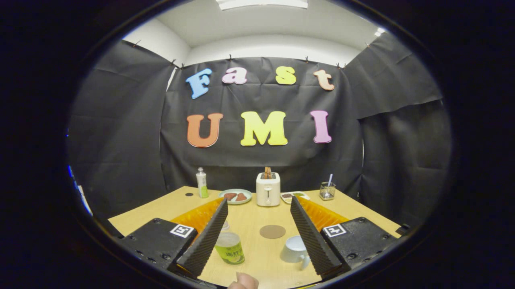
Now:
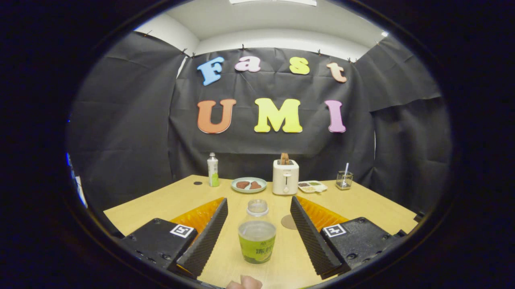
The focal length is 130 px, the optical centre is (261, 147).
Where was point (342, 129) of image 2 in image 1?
[328, 139]
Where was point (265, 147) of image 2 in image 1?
[251, 160]
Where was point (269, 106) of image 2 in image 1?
[255, 119]
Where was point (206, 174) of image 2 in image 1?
[196, 186]
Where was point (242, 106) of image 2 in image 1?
[228, 120]
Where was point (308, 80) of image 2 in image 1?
[295, 91]
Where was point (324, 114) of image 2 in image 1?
[309, 125]
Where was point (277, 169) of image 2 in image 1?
[259, 183]
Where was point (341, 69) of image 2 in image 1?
[329, 76]
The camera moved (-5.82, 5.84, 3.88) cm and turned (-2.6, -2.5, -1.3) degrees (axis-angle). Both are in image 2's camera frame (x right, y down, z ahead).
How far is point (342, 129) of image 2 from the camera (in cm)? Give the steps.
Match in image 1: (328, 139)
Lens distortion: too large to triangulate
Estimated depth: about 83.0 cm
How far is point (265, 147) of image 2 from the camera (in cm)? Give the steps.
Match in image 1: (251, 160)
Lens distortion: small
Corrected for the turn = (251, 160) rotated by (2.6, 2.5, 1.3) degrees = (256, 154)
Disparity in x = 256 - 265 = -9 px, too small to triangulate
Estimated depth: about 83.6 cm
